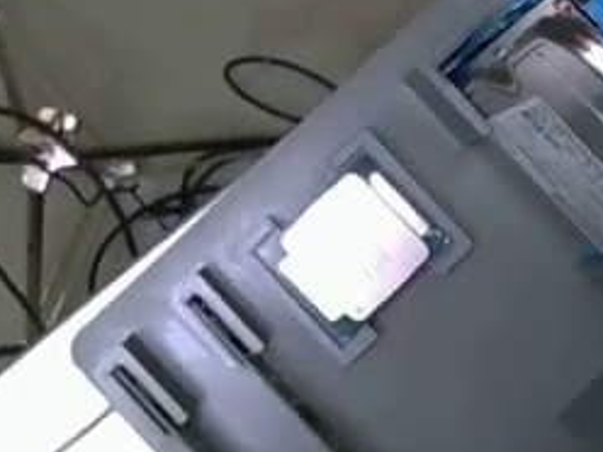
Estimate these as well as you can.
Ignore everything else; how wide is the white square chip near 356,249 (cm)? 5.0 cm
